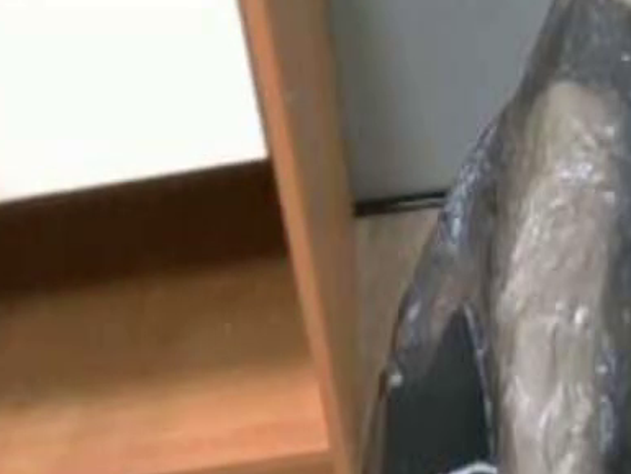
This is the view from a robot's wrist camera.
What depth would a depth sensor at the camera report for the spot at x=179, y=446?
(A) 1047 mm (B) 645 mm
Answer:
B
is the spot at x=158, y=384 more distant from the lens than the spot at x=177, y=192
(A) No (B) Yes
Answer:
A
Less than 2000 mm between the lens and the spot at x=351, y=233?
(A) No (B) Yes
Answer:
B
